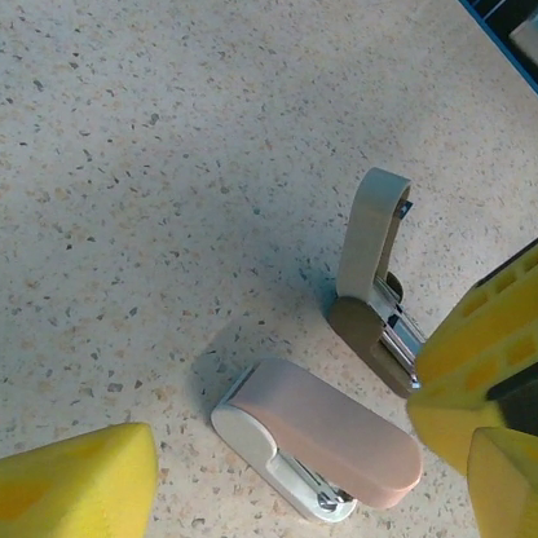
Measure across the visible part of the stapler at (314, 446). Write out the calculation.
True span ≈ 4.3 cm
Opposite edges: (283, 496), (348, 395)
Apparent span = √((348 - 283)² + (496 - 395)²) = 120 px
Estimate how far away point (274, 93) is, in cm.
27.8
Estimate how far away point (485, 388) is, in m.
0.119
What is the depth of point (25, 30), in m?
0.207
